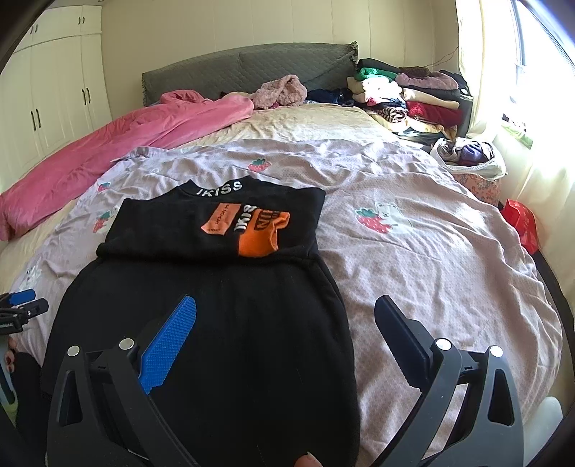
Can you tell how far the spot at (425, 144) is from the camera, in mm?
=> The camera is 1306 mm from the spot at (425, 144).
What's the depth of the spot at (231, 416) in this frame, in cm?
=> I'd say 13.9 cm.
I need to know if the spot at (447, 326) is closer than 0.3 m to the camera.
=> Yes
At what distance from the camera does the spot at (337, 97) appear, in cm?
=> I'd say 154.1 cm.
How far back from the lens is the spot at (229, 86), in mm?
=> Around 1668 mm.
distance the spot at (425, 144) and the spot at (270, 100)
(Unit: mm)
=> 1204 mm
